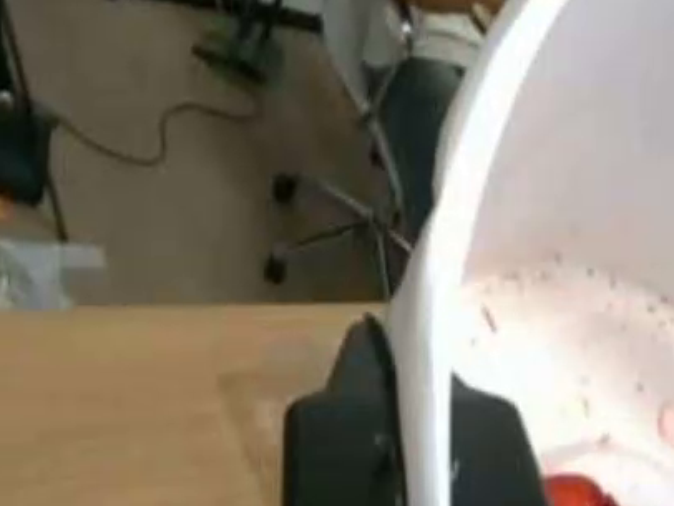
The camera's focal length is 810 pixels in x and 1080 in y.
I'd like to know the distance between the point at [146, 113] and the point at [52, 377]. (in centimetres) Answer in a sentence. The distance of the point at [146, 113] from the point at [52, 377] is about 208.8 centimetres.
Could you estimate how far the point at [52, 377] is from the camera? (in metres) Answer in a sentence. The point at [52, 377] is at a depth of 0.660 metres.
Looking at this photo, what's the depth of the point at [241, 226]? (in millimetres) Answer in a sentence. The point at [241, 226] has a depth from the camera of 2490 millimetres.
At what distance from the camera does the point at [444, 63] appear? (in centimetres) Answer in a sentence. Measured from the camera, the point at [444, 63] is 200.9 centimetres away.
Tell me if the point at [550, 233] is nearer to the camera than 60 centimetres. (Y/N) Y
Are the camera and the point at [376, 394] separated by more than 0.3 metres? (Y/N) N
